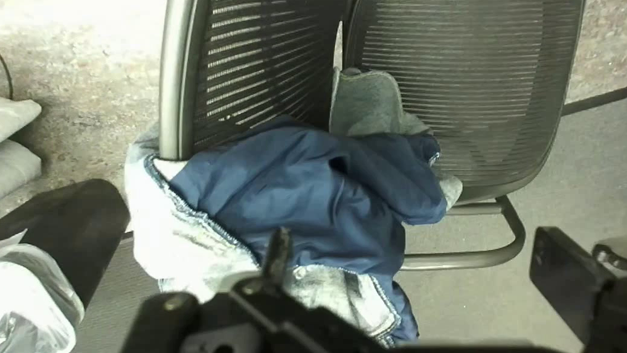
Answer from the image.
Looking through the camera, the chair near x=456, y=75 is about 34.0 inches away.
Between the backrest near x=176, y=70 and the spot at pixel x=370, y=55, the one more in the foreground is the backrest near x=176, y=70.
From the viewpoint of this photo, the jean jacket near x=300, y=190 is 15.4 inches away.
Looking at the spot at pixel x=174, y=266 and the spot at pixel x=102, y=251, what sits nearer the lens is the spot at pixel x=174, y=266.
